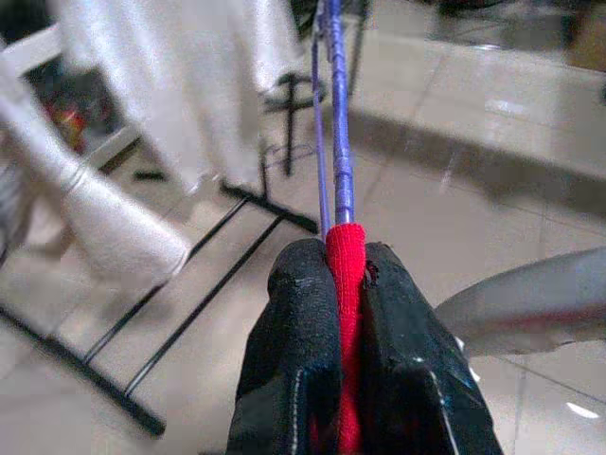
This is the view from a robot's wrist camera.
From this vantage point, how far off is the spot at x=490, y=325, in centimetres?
Looks like 44.5 cm.
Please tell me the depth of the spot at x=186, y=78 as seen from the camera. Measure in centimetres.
Roughly 77.0 cm from the viewpoint.
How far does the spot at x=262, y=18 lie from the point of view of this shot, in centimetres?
Looks like 70.6 cm.
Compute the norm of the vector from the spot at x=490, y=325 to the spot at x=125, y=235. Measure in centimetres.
That's roughly 48.8 cm.
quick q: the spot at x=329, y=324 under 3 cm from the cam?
no
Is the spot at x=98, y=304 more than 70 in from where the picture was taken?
no
